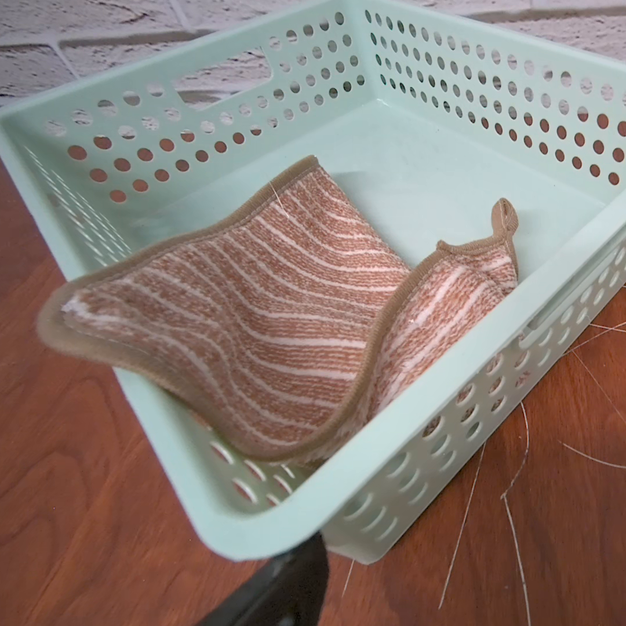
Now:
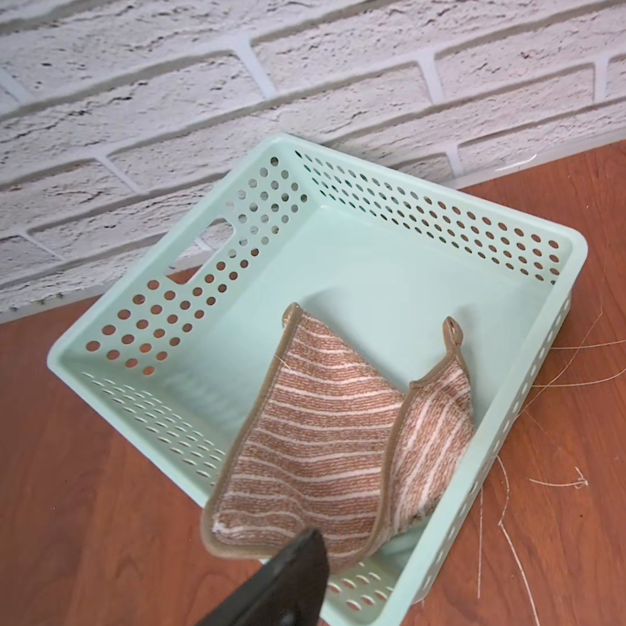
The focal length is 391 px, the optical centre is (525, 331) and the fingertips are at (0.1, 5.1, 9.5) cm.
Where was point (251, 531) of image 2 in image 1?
[131, 328]
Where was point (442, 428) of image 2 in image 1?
[474, 307]
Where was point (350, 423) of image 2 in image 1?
[341, 295]
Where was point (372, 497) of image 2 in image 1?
[346, 381]
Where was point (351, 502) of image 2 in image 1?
[313, 381]
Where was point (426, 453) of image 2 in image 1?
[443, 335]
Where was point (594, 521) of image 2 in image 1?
out of view
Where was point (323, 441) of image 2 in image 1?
[297, 301]
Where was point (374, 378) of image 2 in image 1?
[389, 254]
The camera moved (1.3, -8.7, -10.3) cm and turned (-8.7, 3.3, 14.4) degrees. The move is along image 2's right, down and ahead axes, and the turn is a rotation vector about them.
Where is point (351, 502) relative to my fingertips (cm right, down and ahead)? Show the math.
Match in image 1: (313, 381)
Lens distortion: small, but non-square pixels can throw off triangulation
Depth ≈ 27.2 cm
Right of the camera ≈ -12.2 cm
Down from the camera ≈ 11.1 cm
From the fingertips = (right, down, depth) - fingertips = (-12.2, 11.1, 27.2) - (0.1, 5.1, 9.5) = (-12.3, 6.0, 17.7) cm
Would closing now pinch that exact spot? no
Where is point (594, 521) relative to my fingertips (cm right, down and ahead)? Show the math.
Match in image 1: out of view, so can't triangulate
Depth ≈ 27.2 cm
Right of the camera ≈ 4.8 cm
Down from the camera ≈ 12.4 cm
From the fingertips = (right, down, depth) - fingertips = (4.8, 12.4, 27.2) - (0.1, 5.1, 9.5) = (4.7, 7.3, 17.7) cm
Would closing now pinch that exact spot? no
